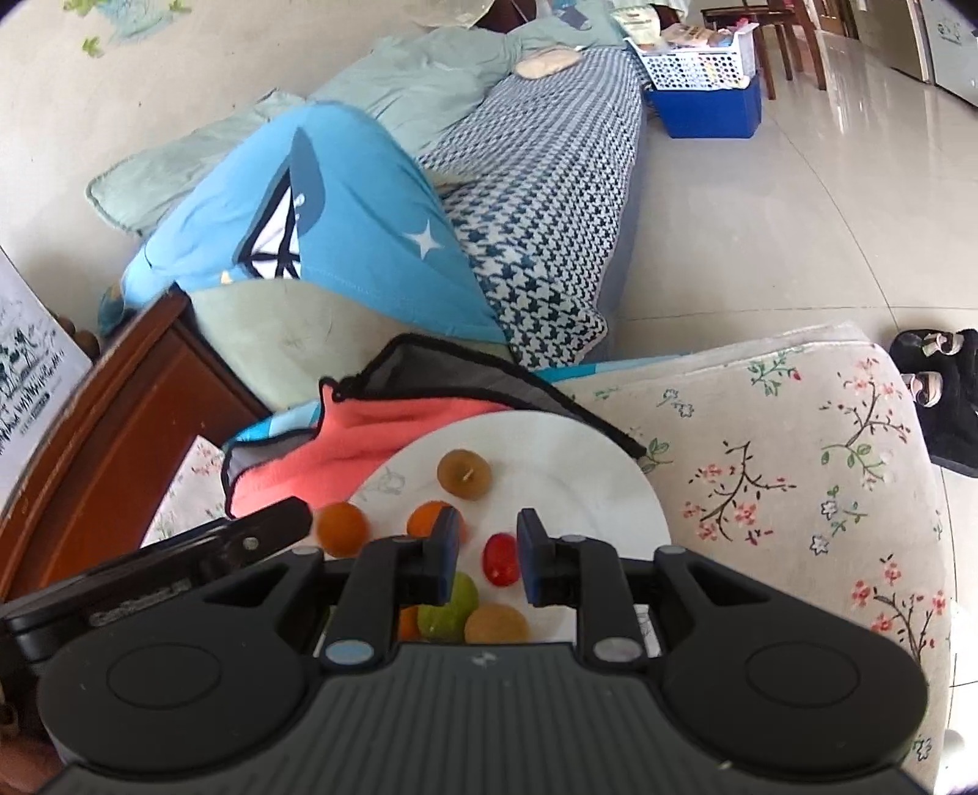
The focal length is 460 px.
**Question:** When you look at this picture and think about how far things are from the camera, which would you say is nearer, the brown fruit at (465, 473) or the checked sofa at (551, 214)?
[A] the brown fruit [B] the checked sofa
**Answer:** [A] the brown fruit

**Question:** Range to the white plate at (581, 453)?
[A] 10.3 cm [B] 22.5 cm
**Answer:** [B] 22.5 cm

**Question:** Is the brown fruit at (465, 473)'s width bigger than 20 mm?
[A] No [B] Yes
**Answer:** [B] Yes

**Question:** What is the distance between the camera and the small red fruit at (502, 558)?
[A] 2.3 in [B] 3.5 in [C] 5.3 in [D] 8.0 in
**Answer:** [D] 8.0 in

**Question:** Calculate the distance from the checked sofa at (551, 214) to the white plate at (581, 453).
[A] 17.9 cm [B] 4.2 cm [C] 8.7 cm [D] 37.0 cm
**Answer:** [D] 37.0 cm

